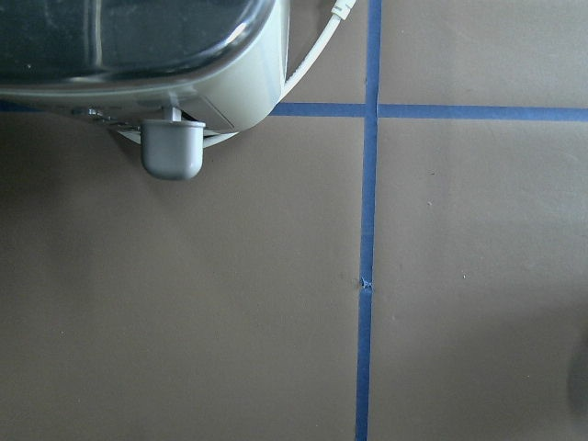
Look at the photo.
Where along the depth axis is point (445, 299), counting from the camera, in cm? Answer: 33.7 centimetres
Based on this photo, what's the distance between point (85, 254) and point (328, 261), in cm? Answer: 18.7 centimetres
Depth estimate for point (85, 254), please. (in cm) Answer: 32.9 centimetres
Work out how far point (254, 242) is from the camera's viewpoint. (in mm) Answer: 330 millimetres
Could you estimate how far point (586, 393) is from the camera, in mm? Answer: 345 millimetres
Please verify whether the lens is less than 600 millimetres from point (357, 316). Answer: yes
